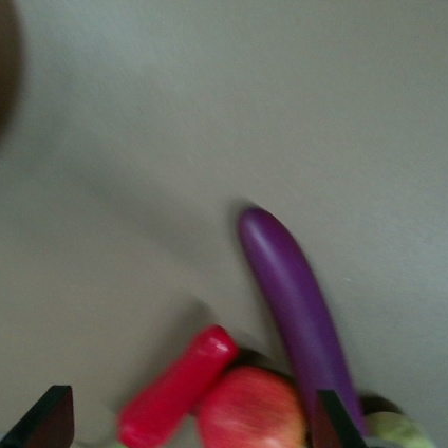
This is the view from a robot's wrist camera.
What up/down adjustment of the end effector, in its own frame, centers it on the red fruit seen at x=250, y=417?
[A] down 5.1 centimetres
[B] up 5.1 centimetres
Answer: [A]
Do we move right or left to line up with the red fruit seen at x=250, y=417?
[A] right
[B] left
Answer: [A]
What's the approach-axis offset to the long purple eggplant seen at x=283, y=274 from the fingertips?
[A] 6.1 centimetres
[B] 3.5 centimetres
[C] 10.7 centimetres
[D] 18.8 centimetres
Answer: [C]
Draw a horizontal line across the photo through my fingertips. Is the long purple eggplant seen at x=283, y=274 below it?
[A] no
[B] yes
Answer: [A]
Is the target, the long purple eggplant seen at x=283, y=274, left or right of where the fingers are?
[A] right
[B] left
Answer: [A]
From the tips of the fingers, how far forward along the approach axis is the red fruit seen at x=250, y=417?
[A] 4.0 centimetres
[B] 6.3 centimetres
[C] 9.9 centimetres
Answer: [C]
